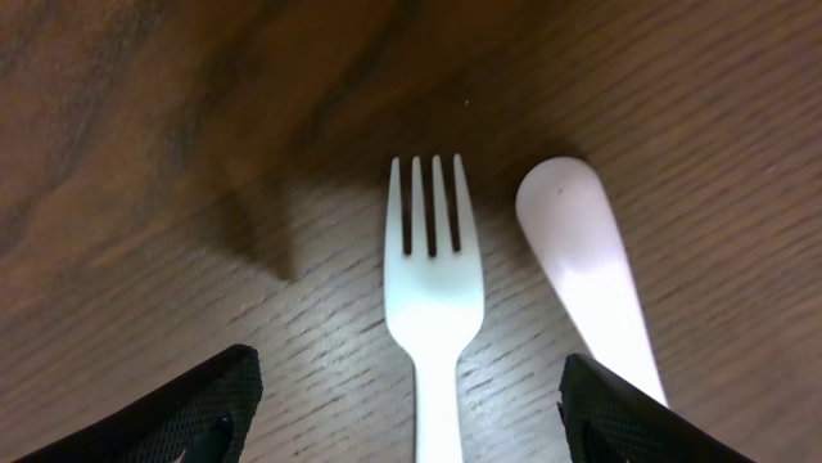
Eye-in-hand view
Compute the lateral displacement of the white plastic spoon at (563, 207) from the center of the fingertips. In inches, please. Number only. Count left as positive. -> -1.5
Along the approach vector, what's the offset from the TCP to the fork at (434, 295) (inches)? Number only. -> 0.8
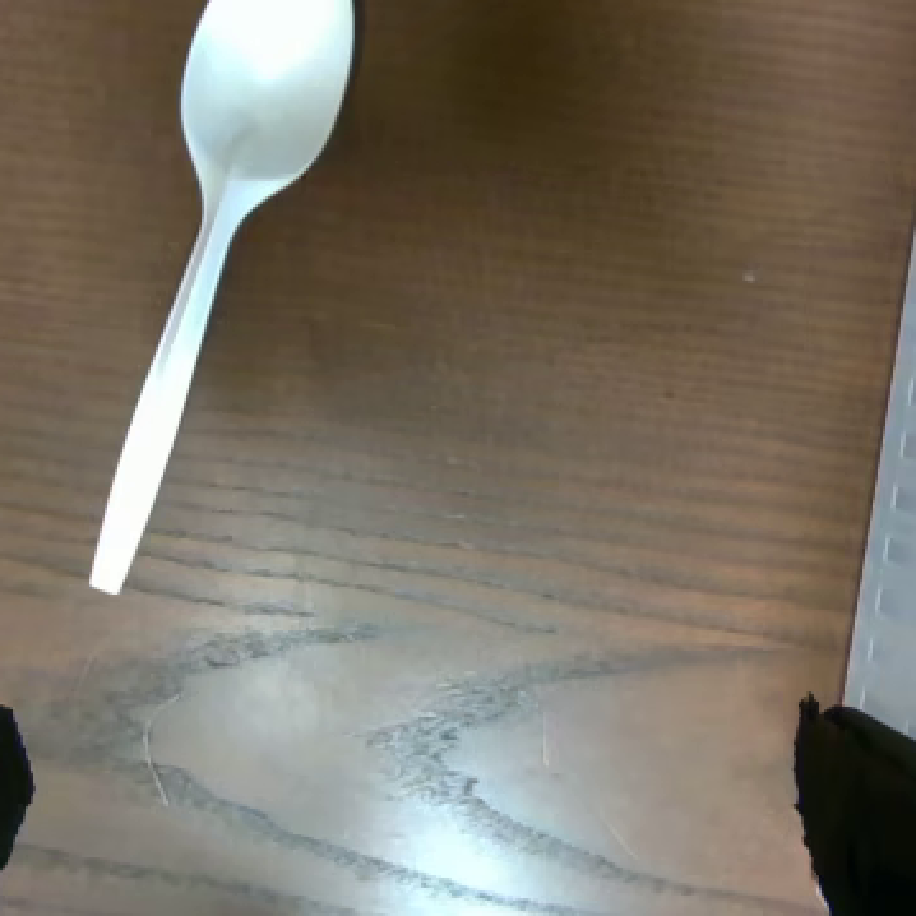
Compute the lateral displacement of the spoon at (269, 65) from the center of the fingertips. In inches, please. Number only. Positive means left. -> +1.2
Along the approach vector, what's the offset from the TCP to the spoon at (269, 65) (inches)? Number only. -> 5.9
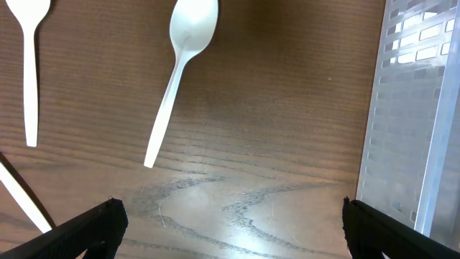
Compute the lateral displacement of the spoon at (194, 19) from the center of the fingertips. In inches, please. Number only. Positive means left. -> +1.2
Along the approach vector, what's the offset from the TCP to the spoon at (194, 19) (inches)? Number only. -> 5.9
